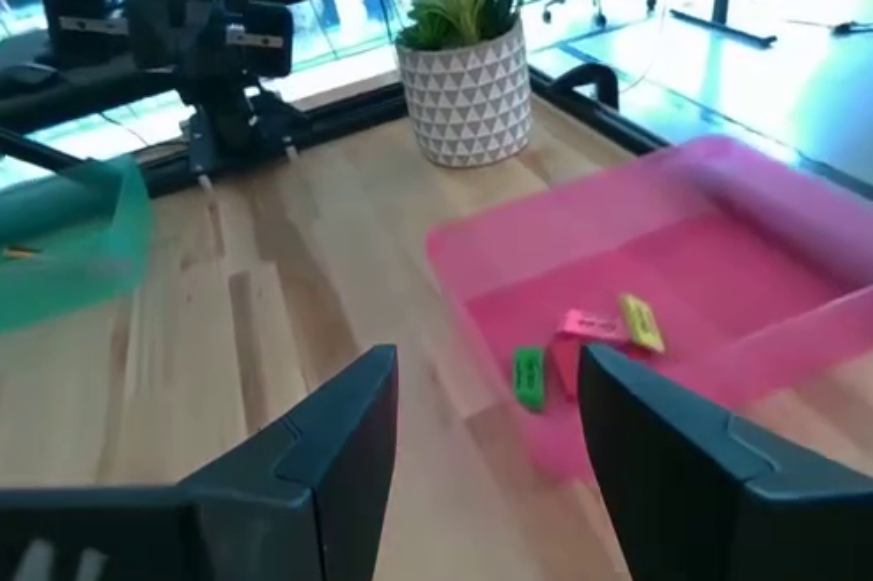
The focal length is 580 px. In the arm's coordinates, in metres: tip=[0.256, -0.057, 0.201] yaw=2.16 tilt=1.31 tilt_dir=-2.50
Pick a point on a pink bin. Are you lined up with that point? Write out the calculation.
Pink bin: pixel (778, 273)
Going straight down, the gripper lands: below the image
Offset right in the image ≈ 0.198 m
Offset up in the image ≈ 0.257 m
Image right, in the arm's axes = (cos(yaw), sin(yaw)) = (cos(2.16), sin(2.16)) = (-0.556, 0.831)
Image up, in the arm's axes = (-sin(yaw), cos(yaw)) = (-0.831, -0.556)
Move = offset right * image right + offset up * image up = 0.198 * (-0.556, 0.831) + 0.257 * (-0.831, -0.556) = (-0.324, 0.022) m
Goal = tip + move = (0.256, -0.057) + (-0.324, 0.022) = (-0.068, -0.035) m
Distance to move = sqrt((-0.324)^2 + 0.022^2) = 0.325 m
Lined up (within 0.02 m)? 0.325 >= 0.02, so no
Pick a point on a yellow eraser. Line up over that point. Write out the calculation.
Yellow eraser: pixel (636, 310)
Going straight down, the gripper lands: below the image
Offset right in the image ≈ 0.088 m
Offset up in the image ≈ 0.222 m
Image right, in the arm's axes = (cos(yaw), sin(yaw)) = (cos(2.16), sin(2.16)) = (-0.556, 0.831)
Image up, in the arm's axes = (-sin(yaw), cos(yaw)) = (-0.831, -0.556)
Move = offset right * image right + offset up * image up = 0.088 * (-0.556, 0.831) + 0.222 * (-0.831, -0.556) = (-0.233, -0.050) m
Goal = tip + move = (0.256, -0.057) + (-0.233, -0.050) = (0.023, -0.107) m
Distance to move = sqrt((-0.233)^2 + (-0.050)^2) = 0.238 m
Lined up already (within 0.02 m)? 0.238 >= 0.02, so no
